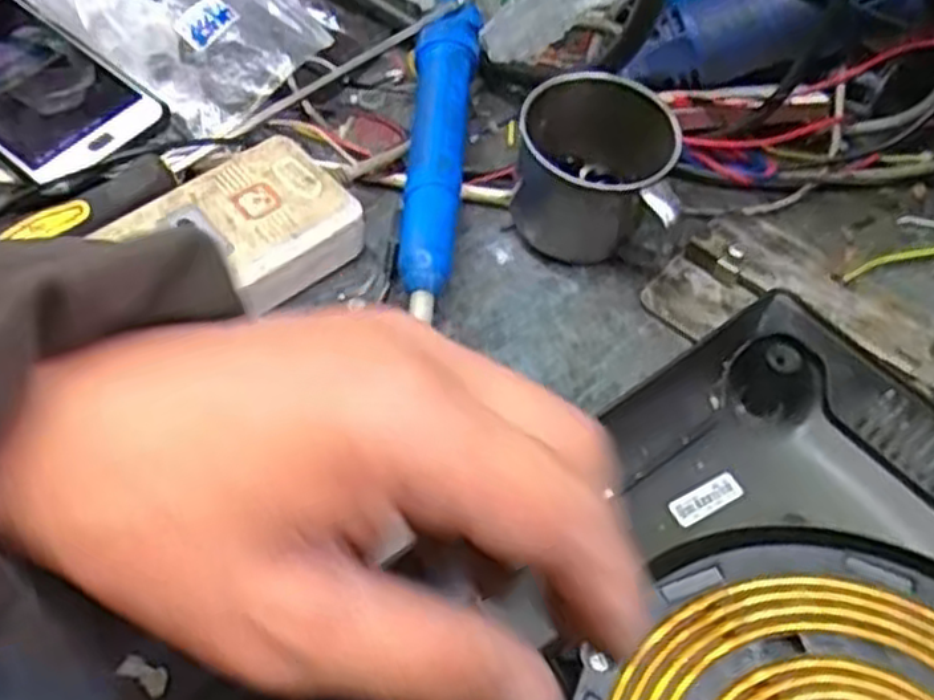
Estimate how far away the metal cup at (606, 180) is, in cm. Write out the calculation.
Endpoints: (592, 71), (592, 266)
Physical size ~ 9.1 cm
Size in the image = 266 - 71 = 195 px
Focal length ~ 940 px
Distance = focal length * physical size / size in the image = 940 * 9.1 / 195 = 43.9 cm
